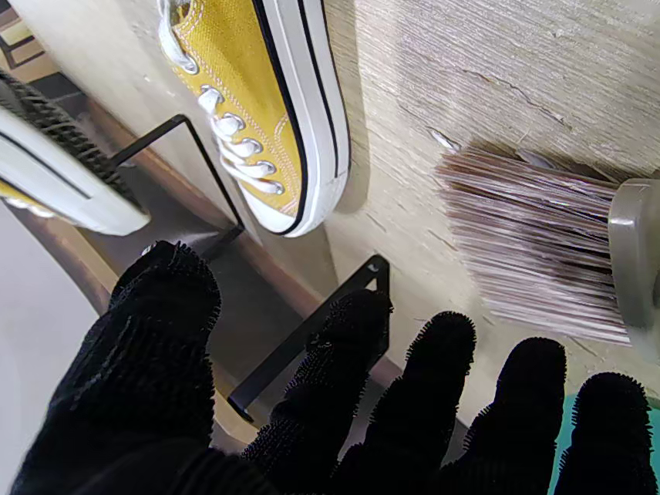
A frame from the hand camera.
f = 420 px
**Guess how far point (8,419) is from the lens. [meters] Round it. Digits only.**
0.49

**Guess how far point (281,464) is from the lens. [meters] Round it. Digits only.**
0.09

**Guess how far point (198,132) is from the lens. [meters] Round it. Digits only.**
0.47

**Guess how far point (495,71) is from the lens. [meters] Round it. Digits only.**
0.14

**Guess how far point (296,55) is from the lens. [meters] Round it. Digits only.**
0.19

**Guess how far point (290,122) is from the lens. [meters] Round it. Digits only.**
0.21

